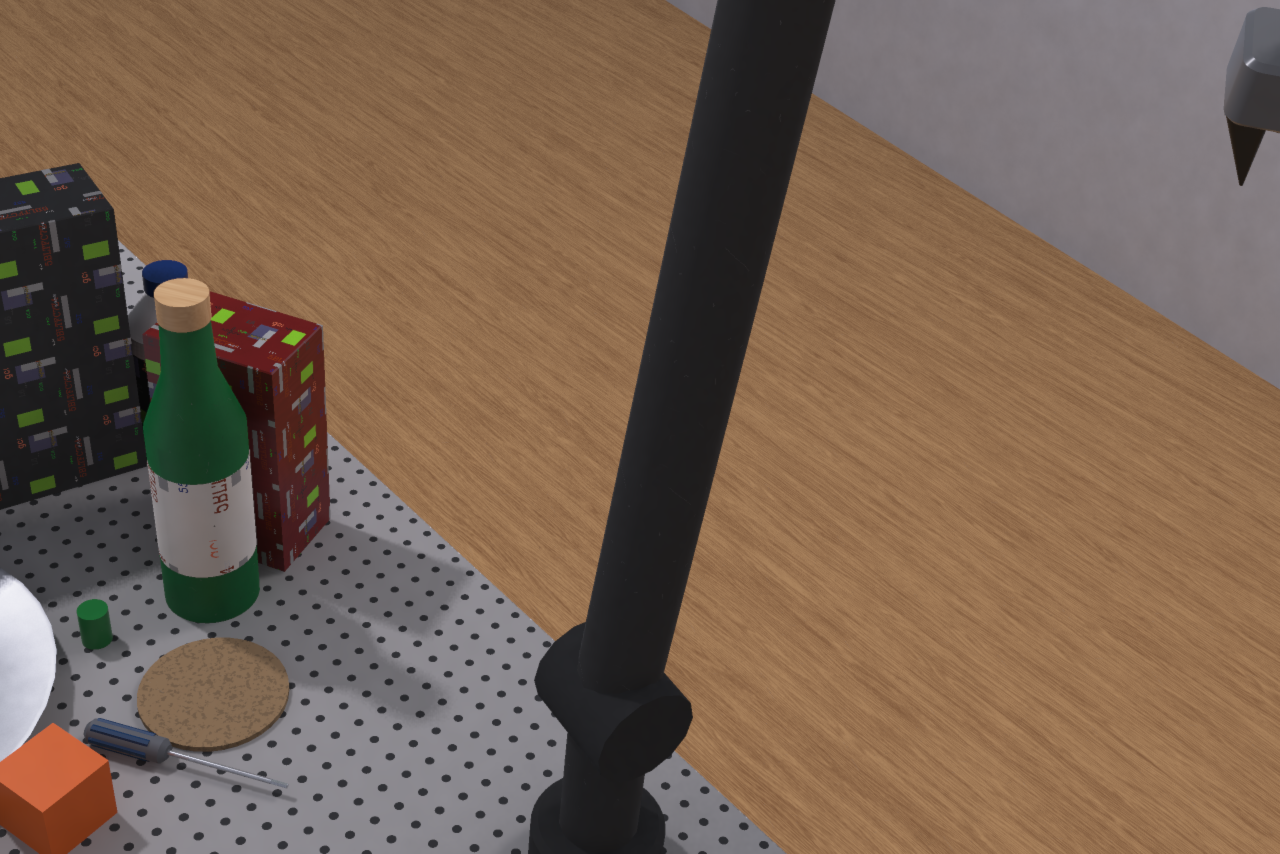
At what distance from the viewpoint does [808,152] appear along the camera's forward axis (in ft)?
11.53

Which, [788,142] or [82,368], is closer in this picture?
[788,142]

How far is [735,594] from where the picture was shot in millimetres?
2335

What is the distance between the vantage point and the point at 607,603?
2.420ft

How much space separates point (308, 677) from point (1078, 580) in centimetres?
172.3

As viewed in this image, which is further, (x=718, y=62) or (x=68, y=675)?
(x=68, y=675)

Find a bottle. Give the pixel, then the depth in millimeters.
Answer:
(199, 466), 913 millimeters

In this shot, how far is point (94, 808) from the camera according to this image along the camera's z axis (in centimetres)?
84.9

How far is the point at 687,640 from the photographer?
88.53 inches

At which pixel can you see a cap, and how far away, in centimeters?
[94,624], 95.0 centimeters

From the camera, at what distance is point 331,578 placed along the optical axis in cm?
103.2

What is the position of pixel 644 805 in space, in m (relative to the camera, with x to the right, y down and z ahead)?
(0.002, 0.211, 0.862)

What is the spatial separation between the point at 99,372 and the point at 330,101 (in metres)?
2.58

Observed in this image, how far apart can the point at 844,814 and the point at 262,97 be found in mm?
2219

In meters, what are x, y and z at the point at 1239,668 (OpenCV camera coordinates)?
(0.892, 0.359, 2.307)

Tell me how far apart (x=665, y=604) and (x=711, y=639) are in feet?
5.05

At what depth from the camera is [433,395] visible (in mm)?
2660

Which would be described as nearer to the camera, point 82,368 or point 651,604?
point 651,604

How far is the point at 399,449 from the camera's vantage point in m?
2.54
